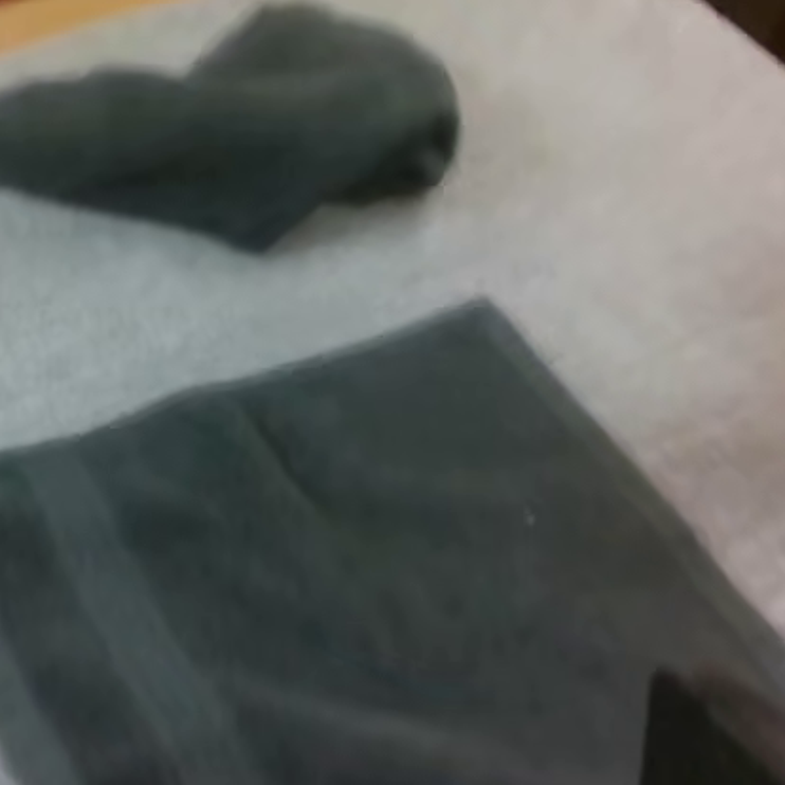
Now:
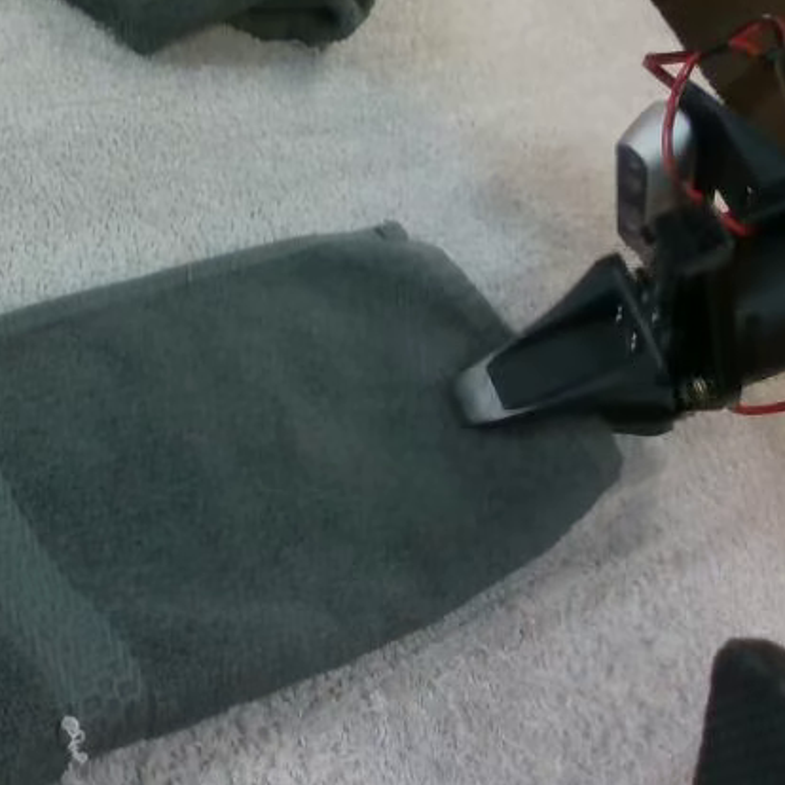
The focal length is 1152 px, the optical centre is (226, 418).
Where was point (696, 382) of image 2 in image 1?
out of view
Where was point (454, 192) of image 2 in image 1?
[569, 296]
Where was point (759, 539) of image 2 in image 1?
out of view
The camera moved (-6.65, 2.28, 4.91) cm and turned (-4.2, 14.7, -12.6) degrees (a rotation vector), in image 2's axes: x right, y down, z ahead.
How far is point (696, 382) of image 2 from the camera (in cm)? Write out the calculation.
Same point in image 1: out of view, so can't triangulate
Estimated depth: about 40.8 cm
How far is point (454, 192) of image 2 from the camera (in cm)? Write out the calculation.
Same point in image 1: (569, 296)
Lens distortion: small
With the camera's turn undone = (569, 296) rotated by (4.2, -14.7, 12.6) degrees = (294, 261)
Shift in x = 294 - 454 = -160 px
Pixels from centre = 294 - 226 = 68 px
Depth = (focal length * move right - pixels from centre * move ahead) / shift = (1152 * (-6.65) - 68 * 4.91) / (-160) = (-7660.8 - 333.88) / (-160) = -7994.68 / (-160) = 50.0 cm
